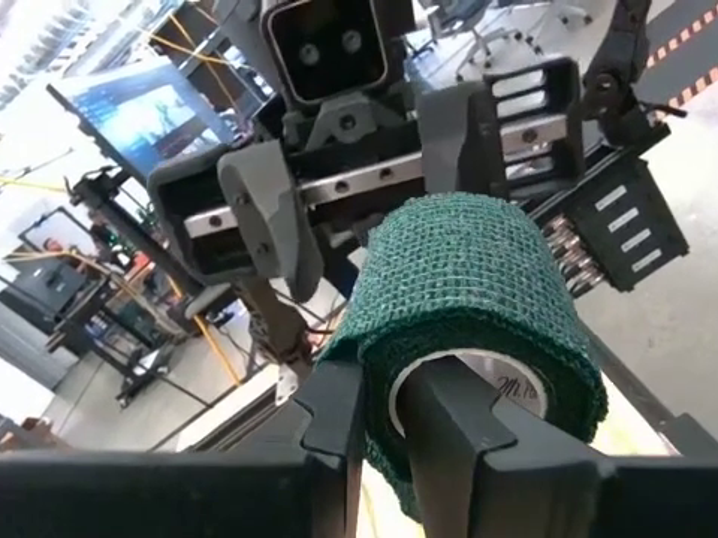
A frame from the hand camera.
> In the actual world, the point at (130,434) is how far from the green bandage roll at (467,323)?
4112 mm.
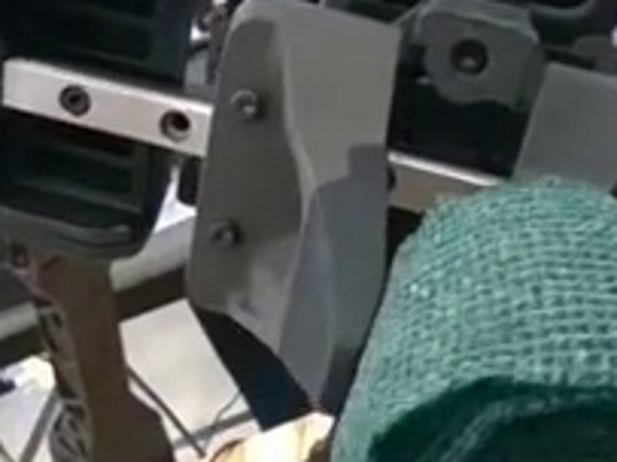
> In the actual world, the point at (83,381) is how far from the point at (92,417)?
35 mm.
